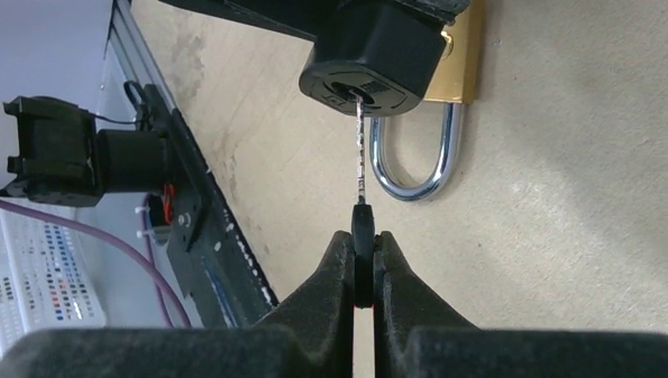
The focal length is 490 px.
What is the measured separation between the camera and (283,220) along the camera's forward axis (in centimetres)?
35.4

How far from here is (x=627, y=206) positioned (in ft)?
0.542

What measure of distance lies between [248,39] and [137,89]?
0.208 meters

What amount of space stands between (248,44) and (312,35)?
0.237 metres

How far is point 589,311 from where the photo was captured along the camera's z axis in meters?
0.177

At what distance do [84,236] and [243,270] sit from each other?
0.549 metres

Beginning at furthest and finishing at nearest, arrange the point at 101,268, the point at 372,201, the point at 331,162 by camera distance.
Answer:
the point at 101,268 > the point at 331,162 > the point at 372,201

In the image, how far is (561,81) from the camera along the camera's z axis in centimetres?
18.3

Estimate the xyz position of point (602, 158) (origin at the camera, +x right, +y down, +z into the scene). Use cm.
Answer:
(9.9, -1.1, 17.2)

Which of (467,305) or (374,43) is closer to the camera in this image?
(374,43)

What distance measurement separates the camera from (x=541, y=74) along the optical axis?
190 mm

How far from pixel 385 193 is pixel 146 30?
0.448 meters

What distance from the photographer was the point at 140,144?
0.480 meters

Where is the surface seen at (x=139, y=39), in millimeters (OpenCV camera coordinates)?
(-233, -180, 606)

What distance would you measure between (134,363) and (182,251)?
47.9 cm

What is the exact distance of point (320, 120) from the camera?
31.3 cm

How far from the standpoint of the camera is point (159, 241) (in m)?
0.549

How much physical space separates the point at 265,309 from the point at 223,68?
20.5cm

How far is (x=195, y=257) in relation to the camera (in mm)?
472

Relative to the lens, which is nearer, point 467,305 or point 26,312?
point 467,305

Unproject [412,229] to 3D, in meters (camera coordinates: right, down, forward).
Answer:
(0.041, 0.021, 0.251)

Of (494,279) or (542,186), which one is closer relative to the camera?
(542,186)

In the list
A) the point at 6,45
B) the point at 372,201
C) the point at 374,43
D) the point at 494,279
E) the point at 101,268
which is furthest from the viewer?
the point at 101,268
